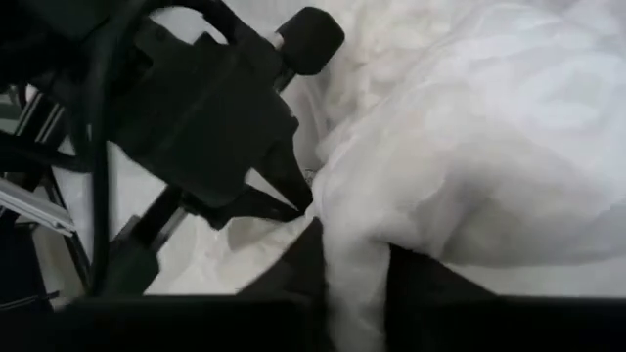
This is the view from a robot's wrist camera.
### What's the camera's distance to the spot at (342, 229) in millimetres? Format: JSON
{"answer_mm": 87}

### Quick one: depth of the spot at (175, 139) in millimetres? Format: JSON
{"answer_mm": 117}

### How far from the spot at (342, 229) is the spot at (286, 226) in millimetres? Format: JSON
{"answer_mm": 129}

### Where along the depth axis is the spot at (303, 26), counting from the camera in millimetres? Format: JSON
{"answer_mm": 163}

